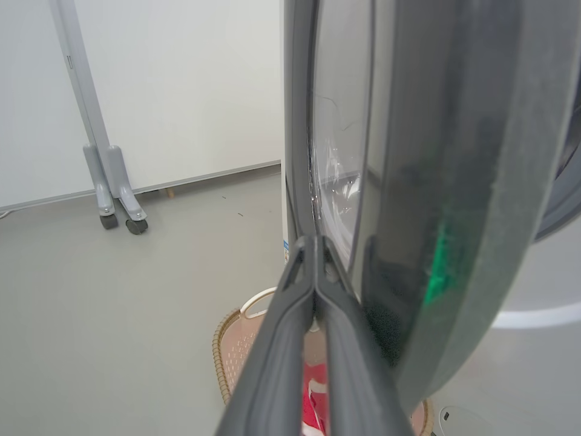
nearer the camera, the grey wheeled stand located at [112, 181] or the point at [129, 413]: The point at [129, 413].
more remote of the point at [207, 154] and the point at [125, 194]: The point at [207, 154].
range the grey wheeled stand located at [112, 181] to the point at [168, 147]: 8.4 inches.
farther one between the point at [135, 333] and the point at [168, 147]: The point at [168, 147].
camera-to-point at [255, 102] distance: 48.1 inches.
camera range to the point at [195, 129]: 43.9 inches.
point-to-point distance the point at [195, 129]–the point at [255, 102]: 10.4 inches.
